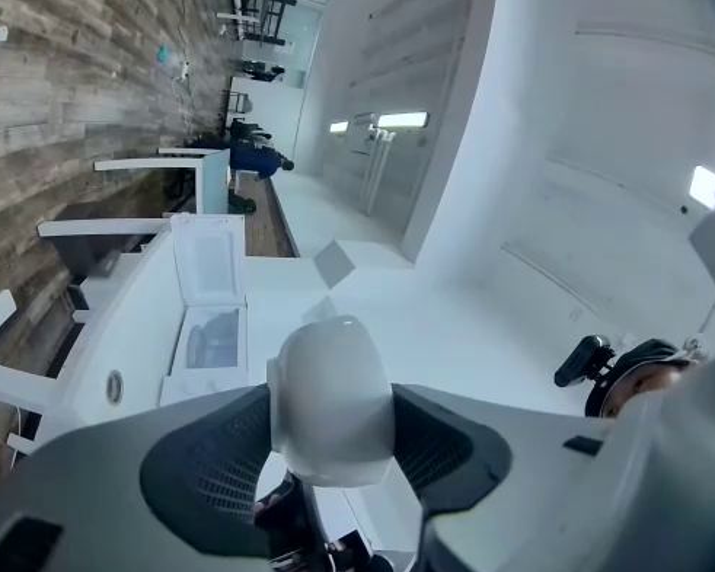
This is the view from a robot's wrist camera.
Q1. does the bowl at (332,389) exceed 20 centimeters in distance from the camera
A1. No.

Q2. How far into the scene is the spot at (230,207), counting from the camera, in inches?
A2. 91.5 inches.

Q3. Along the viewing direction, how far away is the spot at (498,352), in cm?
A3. 121.8 centimeters.

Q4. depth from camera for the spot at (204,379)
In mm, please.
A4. 504 millimeters.

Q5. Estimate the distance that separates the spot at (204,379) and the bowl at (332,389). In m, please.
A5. 0.614 meters.

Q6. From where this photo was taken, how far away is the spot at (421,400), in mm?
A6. 90 millimeters.

